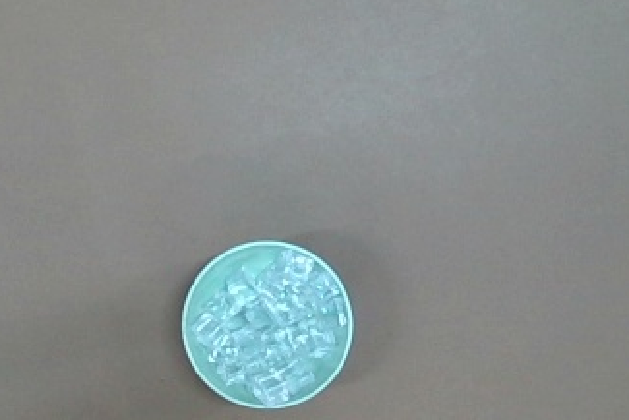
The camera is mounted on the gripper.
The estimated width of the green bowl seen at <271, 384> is 13.4 centimetres.
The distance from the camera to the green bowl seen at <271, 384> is 59.6 centimetres.
